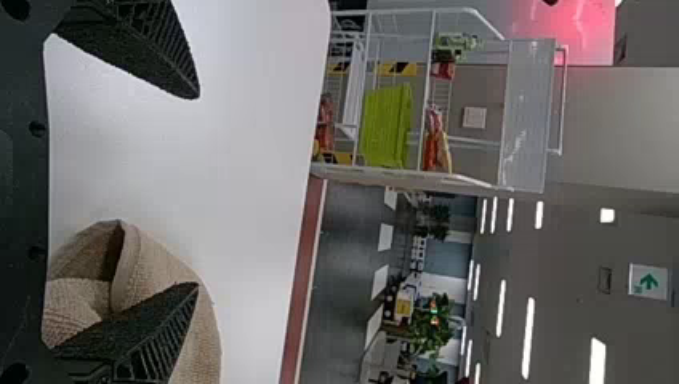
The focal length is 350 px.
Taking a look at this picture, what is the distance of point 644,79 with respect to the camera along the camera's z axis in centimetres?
185.9

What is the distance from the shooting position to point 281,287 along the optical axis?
51.2 centimetres

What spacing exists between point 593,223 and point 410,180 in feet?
9.459

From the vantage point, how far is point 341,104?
2.102 metres

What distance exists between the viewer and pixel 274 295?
49.5cm

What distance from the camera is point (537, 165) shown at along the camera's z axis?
5.048 ft

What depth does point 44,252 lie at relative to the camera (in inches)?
3.61

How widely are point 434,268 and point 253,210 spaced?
12.225 meters

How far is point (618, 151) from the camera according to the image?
1840 mm

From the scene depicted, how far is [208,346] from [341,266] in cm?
394.6

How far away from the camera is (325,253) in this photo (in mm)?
3470

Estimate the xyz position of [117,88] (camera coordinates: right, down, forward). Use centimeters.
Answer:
(-14.6, -6.7, 22.6)

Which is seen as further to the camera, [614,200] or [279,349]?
[614,200]

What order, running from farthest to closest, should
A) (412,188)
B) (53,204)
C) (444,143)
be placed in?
(412,188), (444,143), (53,204)

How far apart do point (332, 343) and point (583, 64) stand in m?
3.599

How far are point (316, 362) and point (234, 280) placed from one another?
11.684 ft

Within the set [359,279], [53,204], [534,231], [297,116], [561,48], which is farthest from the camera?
[534,231]

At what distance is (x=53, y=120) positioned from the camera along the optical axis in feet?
0.629

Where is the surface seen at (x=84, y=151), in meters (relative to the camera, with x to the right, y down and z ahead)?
(-0.156, -0.024, 0.210)

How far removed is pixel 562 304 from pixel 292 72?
209.86 inches

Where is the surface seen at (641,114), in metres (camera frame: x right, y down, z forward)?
(1.616, -0.409, 1.839)

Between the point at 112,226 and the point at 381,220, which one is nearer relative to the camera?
the point at 112,226

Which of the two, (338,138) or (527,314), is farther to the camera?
(527,314)
